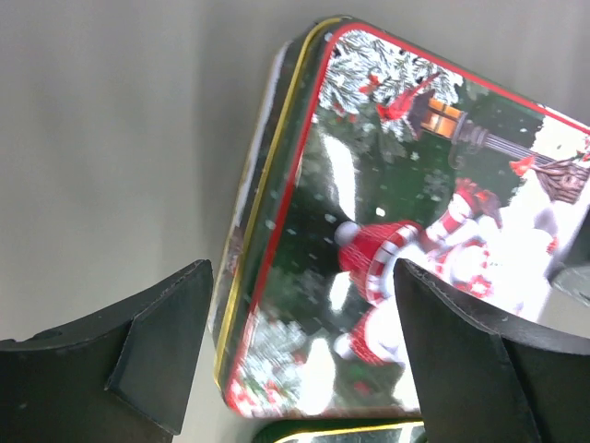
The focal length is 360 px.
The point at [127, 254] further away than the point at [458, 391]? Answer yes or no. Yes.
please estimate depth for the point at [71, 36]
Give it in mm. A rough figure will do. 153
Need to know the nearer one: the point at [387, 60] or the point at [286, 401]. point at [387, 60]
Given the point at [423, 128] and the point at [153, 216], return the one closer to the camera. point at [423, 128]
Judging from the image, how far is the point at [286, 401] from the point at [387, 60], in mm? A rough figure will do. 152
